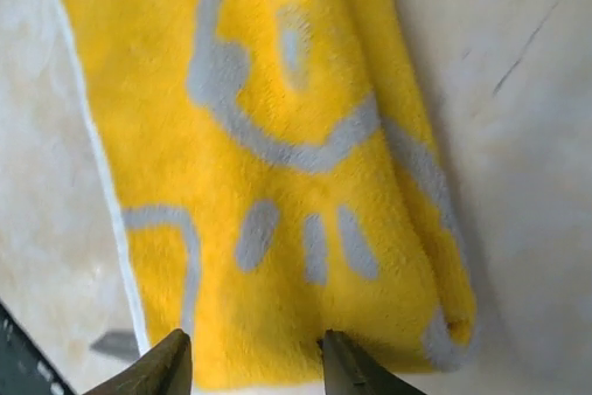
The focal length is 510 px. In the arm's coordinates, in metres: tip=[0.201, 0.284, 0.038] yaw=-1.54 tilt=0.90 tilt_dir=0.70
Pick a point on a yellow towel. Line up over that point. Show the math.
Yellow towel: pixel (278, 191)
Where the gripper would land: (275, 333)
Gap right in the picture ≈ -0.002 m
Gap up in the picture ≈ 0.042 m
Picture right, in the arm's axes = (cos(yaw), sin(yaw)) = (cos(-1.54), sin(-1.54)) = (0.031, -1.000)
Picture up, in the arm's axes = (-sin(yaw), cos(yaw)) = (1.000, 0.031)
Move = gap right × picture right + gap up × picture up = -0.002 × (0.031, -1.000) + 0.042 × (1.000, 0.031) = (0.042, 0.003) m
New position = tip + move = (0.201, 0.284) + (0.042, 0.003) = (0.243, 0.287) m
Distance to move = √(0.042² + 0.003²) = 0.042 m
Lined up before moving (within 0.02 m)? 0.042 ≥ 0.02, so no
